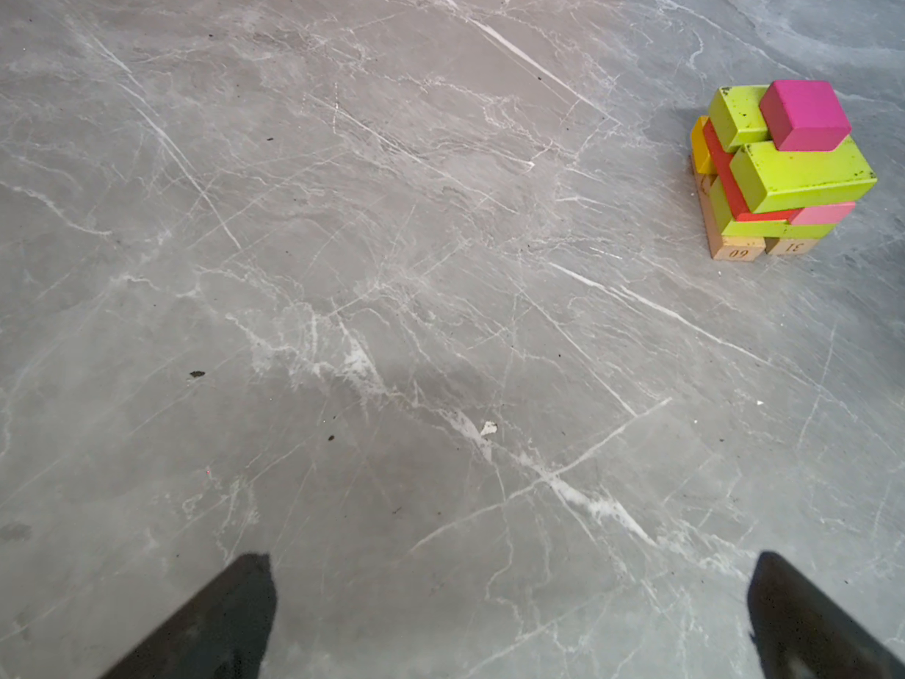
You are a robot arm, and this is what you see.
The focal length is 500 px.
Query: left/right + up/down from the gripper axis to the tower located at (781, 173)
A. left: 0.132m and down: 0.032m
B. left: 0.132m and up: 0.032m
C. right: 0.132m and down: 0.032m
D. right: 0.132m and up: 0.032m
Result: D.
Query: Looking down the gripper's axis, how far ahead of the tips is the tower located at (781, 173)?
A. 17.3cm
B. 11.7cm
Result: A.
